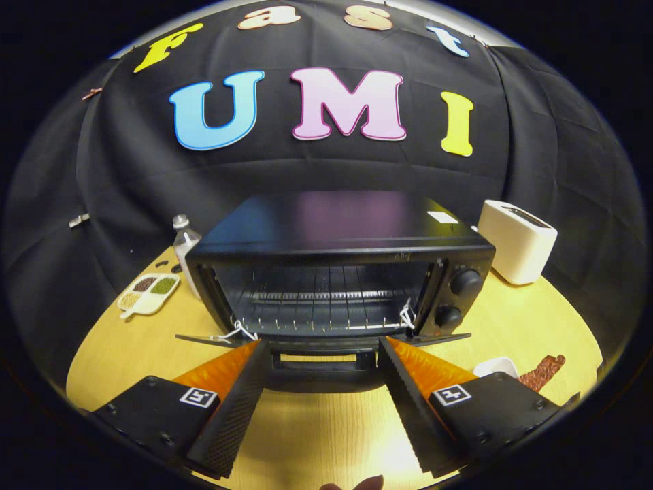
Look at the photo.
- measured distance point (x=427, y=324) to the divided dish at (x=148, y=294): 51.1 centimeters
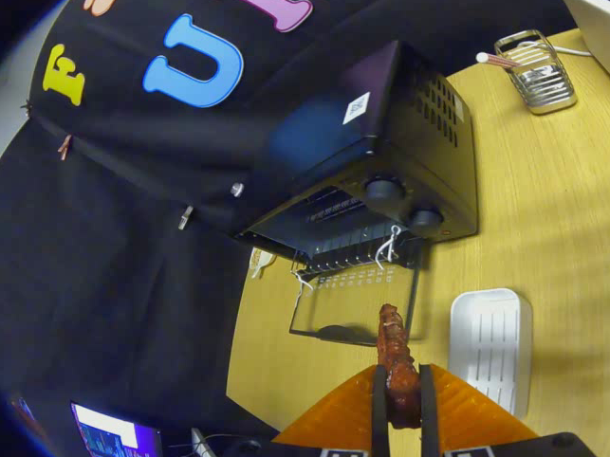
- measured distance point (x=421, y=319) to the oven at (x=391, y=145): 23.6 centimeters
